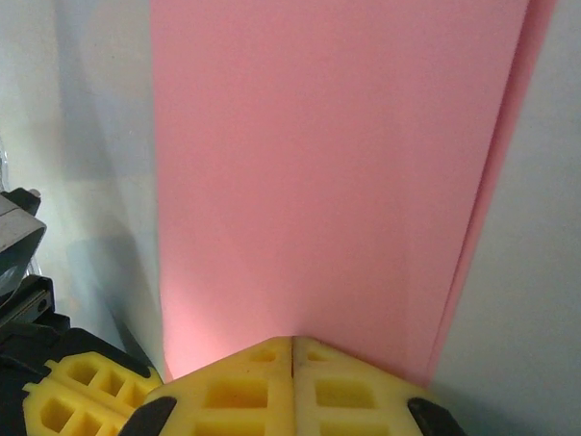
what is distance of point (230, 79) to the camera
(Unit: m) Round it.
0.10 m

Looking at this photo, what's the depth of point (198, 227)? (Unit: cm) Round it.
12 cm

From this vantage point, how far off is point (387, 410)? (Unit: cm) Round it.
6 cm

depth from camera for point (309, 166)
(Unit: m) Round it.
0.08 m

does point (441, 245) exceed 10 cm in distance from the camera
No

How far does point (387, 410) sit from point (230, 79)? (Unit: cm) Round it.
8 cm

